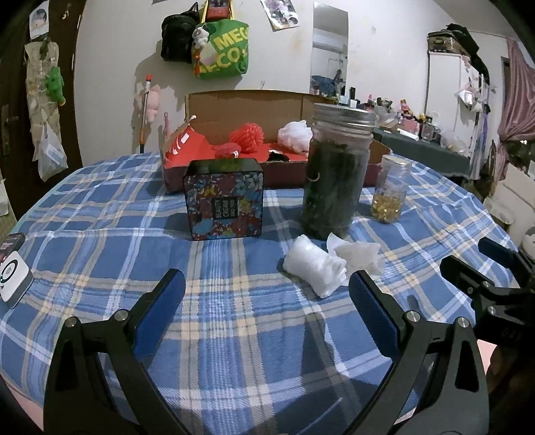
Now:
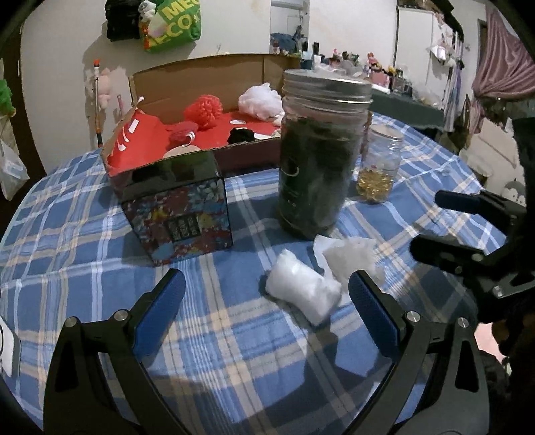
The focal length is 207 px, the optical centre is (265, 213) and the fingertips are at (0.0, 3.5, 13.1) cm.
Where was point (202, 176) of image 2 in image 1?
[248, 168]
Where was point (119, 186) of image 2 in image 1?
[170, 179]
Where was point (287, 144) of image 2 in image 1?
[312, 159]
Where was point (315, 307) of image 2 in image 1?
[322, 277]
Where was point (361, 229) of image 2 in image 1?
[370, 238]
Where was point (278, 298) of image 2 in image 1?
[292, 274]
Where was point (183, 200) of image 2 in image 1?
[231, 183]
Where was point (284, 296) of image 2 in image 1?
[298, 272]
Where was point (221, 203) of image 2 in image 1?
[258, 194]
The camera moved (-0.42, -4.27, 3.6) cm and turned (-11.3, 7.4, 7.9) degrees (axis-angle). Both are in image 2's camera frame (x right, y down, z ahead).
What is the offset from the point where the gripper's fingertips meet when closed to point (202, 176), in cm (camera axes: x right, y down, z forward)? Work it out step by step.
Match in image 1: (248, 168)
Lens distortion: small
Without the rotation = (248, 168) rotated by (11.3, -7.4, -7.9) degrees = (209, 126)
Disparity in y = 126 − 176 = -50 px
Pixels from centre = 126 − 213 = -87 px
Depth = (focal length × move down − pixels from centre × move ahead) / disparity = (207 × (-4.27) − (-87) × 3.6) / (-50) = (-883.89 − (-313.2)) / (-50) = -570.69 / (-50) = 11.4 cm
Right of the camera ≈ -3.7 cm
Down from the camera ≈ -2.2 cm
Offset = (right, down, depth) − fingertips = (-3.7, -2.2, 11.4) − (0.0, 3.5, 13.1) = (-3.7, -5.7, -1.7) cm
If I closed now, would that point be between the fingertips? no
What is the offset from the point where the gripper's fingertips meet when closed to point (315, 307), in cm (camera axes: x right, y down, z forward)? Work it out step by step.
Match in image 1: (322, 277)
Lens distortion: small
Without the rotation = (322, 277) rotated by (11.3, -7.4, -7.9) degrees = (298, 227)
Disparity in y = 227 − 307 = -80 px
Pixels from centre = 227 − 213 = 14 px
Depth = (focal length × move down − pixels from centre × move ahead) / disparity = (207 × (-4.27) − 14 × 3.6) / (-80) = (-883.89 − 50.4) / (-80) = -934.29 / (-80) = 11.7 cm
Right of the camera ≈ 3.1 cm
Down from the camera ≈ 5.9 cm
Offset = (right, down, depth) − fingertips = (3.1, 5.9, 11.7) − (0.0, 3.5, 13.1) = (3.1, 2.4, -1.4) cm
If I closed now, would that point be between the fingertips? no
